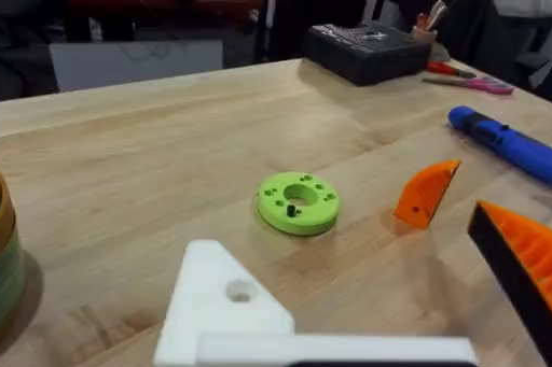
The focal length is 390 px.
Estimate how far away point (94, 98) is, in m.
0.557
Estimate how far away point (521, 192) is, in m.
0.544
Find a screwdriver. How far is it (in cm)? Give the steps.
Pixel: (540, 160)
Edge pixels: (512, 162), (527, 136)
Size in the image = √((527 - 512)² + (162 - 136)²) = 30 px
Physical size ≈ 4.4 cm
Depth = focal length · physical size / size in the image = 390 · 4.4 / 30 = 57.2 cm
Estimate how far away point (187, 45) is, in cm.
155.0
